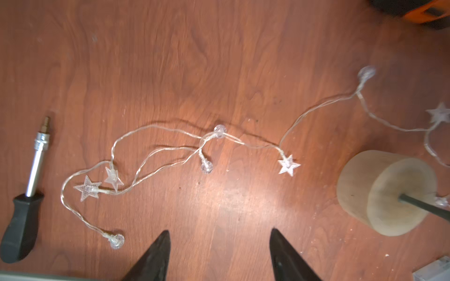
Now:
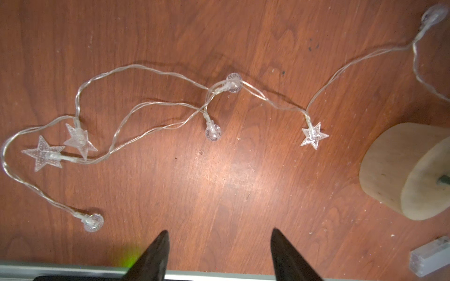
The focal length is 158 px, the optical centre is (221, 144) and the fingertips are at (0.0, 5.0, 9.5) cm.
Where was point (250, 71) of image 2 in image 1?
[232, 121]
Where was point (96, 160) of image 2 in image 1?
[122, 191]
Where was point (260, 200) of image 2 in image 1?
[250, 221]
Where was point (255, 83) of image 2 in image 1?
[236, 129]
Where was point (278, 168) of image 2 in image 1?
[263, 192]
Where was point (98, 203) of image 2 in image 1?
[121, 225]
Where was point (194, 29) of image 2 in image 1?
[191, 99]
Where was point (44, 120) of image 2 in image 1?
[90, 165]
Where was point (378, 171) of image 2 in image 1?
[348, 192]
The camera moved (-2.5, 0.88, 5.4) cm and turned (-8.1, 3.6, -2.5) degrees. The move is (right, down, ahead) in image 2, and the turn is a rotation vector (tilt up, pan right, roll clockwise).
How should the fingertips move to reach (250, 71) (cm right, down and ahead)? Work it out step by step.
In image 1: (232, 121)
Lens distortion: small, but non-square pixels can throw off triangulation
Estimated depth ~ 15.4 cm
Right of the camera ~ 2.8 cm
Down from the camera ~ -6.7 cm
Offset = (right, down, depth) - fingertips = (2.8, -6.7, 15.4) - (0.0, 5.0, 9.5) = (2.8, -11.7, 5.9) cm
If I closed now, would that point be between the fingertips? no
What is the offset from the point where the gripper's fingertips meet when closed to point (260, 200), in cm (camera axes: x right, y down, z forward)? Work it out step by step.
In image 1: (250, 221)
Lens distortion: small
Corrected for the turn = (250, 221) rotated by (8.1, -3.6, 2.5) degrees = (236, 195)
Shift in x = 236 - 260 = -24 px
Pixels from centre = 236 - 221 = 15 px
Depth = (focal length * move right - pixels from centre * move ahead) / shift = (158 * (-2.5) - 15 * 5.4) / (-24) = (-395 - 81) / (-24) = -476 / (-24) = 19.8 cm
Right of the camera ~ 4.8 cm
Down from the camera ~ 6.5 cm
Offset = (right, down, depth) - fingertips = (4.8, 6.5, 19.8) - (0.0, 5.0, 9.5) = (4.8, 1.5, 10.3) cm
If I closed now, would that point be between the fingertips? no
